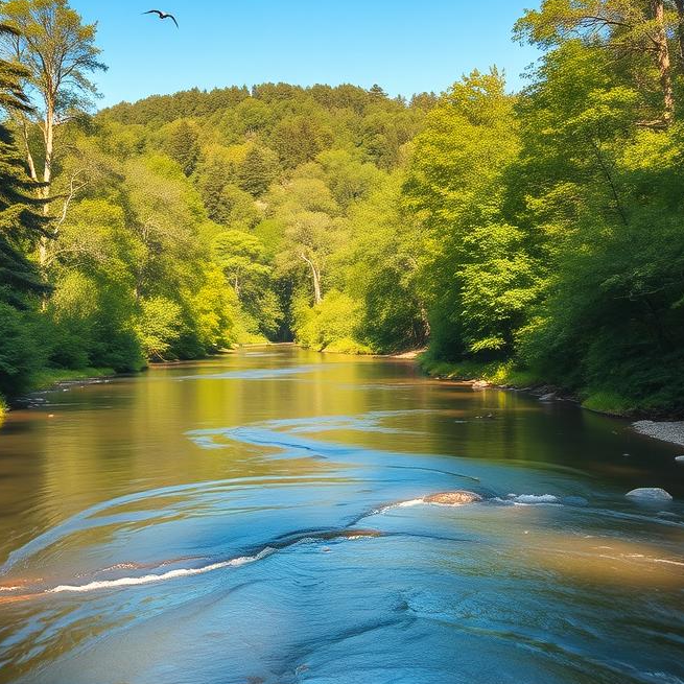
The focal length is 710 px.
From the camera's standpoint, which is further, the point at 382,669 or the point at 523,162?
the point at 523,162

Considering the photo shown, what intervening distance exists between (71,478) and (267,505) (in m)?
4.32

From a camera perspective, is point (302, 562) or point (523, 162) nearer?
point (302, 562)

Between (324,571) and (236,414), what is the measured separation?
16508 millimetres

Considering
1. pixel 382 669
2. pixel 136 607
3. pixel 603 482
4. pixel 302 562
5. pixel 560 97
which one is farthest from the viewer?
pixel 560 97

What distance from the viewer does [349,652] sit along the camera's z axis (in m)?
6.23

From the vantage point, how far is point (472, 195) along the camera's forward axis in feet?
128

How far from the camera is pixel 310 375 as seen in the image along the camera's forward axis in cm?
4346

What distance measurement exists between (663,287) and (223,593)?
15982 mm

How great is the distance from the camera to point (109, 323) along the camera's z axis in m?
43.7

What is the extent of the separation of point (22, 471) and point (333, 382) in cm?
2452

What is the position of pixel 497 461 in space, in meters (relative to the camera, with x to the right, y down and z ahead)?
(3.31, 2.56, 15.67)

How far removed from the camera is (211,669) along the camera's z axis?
19.0 feet

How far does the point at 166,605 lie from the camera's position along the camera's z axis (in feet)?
23.5

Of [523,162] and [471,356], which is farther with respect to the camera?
[471,356]

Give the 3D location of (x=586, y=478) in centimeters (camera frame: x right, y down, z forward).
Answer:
(451, 255, 1369)

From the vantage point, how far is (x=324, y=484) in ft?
44.0

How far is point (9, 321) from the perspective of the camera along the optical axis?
79.9 ft

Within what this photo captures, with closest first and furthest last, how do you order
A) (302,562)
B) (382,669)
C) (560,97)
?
(382,669), (302,562), (560,97)

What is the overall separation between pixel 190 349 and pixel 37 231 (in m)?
29.4

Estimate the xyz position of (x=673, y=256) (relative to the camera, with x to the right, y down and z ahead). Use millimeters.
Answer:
(8540, -2224, 19337)

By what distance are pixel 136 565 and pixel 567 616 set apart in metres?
4.84

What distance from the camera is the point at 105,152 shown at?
179 ft
